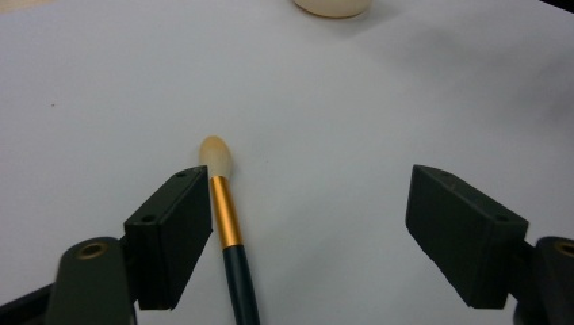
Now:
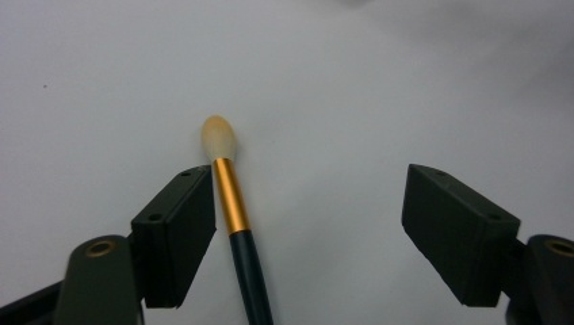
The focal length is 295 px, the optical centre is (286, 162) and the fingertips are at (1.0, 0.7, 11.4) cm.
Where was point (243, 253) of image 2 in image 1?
[235, 267]
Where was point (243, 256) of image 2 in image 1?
[235, 270]
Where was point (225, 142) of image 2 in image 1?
[221, 161]
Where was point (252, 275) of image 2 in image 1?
[243, 288]
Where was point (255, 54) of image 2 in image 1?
[253, 80]
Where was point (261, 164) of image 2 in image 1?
[256, 183]
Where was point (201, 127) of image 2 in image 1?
[199, 146]
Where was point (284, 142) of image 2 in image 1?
[279, 163]
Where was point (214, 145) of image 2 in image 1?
[211, 163]
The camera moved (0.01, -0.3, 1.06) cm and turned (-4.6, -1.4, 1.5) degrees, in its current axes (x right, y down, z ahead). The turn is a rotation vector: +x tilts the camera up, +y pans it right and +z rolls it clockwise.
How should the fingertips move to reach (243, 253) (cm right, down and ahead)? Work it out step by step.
Same point in image 1: (235, 267)
Lens distortion: small
With the camera's turn undone = (235, 267) rotated by (4.6, 1.4, -1.5) degrees = (246, 242)
Shift in y = 242 − 253 = -11 px
Pixels from centre = 242 − 162 = 80 px
Depth = (focal length × move down − pixels from centre × move ahead) ÷ shift = (295 × (-0.3) − 80 × 1.06) ÷ (-11) = (-88.5 − 84.8) ÷ (-11) = -173.3 ÷ (-11) = 15.8 cm
Right of the camera = (x − centre x) × depth ÷ focal length = (243 − 286) × 15.8 ÷ 295 = -2.3 cm
Down from the camera = (y − centre y) × depth ÷ focal length = (253 − 162) × 15.8 ÷ 295 = 4.9 cm
From the fingertips = (right, down, depth) − fingertips = (-2.3, 4.9, 15.8) − (1.0, 0.7, 11.4) = (-3.3, 4.2, 4.4) cm
Between the fingers? no
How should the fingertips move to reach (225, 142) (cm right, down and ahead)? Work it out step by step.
Same point in image 1: (221, 161)
Lens distortion: small
With the camera's turn undone = (221, 161) rotated by (4.6, 1.4, -1.5) degrees = (228, 139)
Shift in x = 228 − 225 = 3 px, too small to triangulate
Depth by eye ≈ 18.0 cm
Right of the camera = (x − centre x) × depth ÷ focal length = (225 − 286) × 18.0 ÷ 295 = -3.7 cm
Down from the camera = (y − centre y) × depth ÷ focal length = (142 − 162) × 18.0 ÷ 295 = -1.2 cm
From the fingertips = (right, down, depth) − fingertips = (-3.7, -1.2, 18.0) − (1.0, 0.7, 11.4) = (-4.7, -1.9, 6.6) cm
Between the fingers? no
